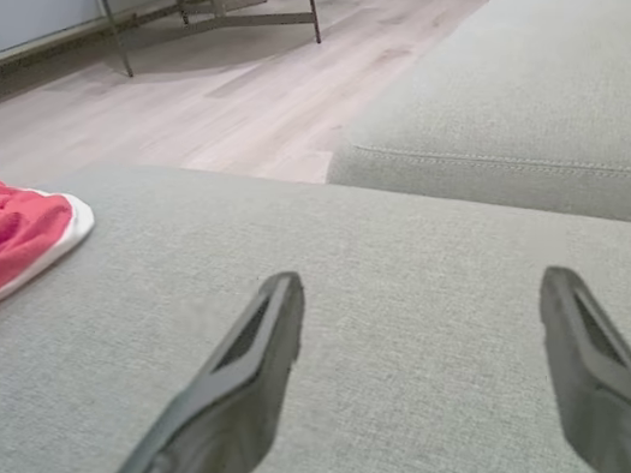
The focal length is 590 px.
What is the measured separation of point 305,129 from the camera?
1618 millimetres

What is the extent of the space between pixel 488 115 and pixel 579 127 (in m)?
0.096

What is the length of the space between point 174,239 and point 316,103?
1.405 m

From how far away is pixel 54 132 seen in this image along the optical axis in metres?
1.931

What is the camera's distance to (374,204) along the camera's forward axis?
43.8cm

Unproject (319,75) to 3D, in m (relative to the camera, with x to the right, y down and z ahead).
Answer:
(0.016, -0.547, 2.029)

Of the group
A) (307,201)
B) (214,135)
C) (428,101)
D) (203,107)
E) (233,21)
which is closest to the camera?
(307,201)

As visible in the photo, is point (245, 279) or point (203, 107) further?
point (203, 107)

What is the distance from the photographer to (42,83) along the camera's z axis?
2.475 metres

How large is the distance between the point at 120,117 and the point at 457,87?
4.962 ft

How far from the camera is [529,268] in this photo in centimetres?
32.7

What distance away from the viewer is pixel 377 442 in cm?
24.1

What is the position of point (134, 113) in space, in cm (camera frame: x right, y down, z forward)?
(-56.0, -38.7, 197.4)

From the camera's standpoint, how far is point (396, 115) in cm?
64.7

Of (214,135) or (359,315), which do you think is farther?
(214,135)

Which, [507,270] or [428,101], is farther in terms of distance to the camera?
[428,101]

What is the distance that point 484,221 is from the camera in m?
0.396

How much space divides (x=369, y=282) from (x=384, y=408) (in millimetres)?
97

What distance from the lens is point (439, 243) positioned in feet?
1.210

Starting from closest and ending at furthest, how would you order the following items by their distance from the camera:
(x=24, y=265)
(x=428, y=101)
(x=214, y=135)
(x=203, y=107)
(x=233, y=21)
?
(x=24, y=265) < (x=428, y=101) < (x=214, y=135) < (x=203, y=107) < (x=233, y=21)

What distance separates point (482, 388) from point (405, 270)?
0.106m

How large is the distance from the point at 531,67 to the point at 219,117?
1279 millimetres

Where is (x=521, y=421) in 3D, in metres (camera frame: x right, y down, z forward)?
(0.084, 0.077, 0.232)
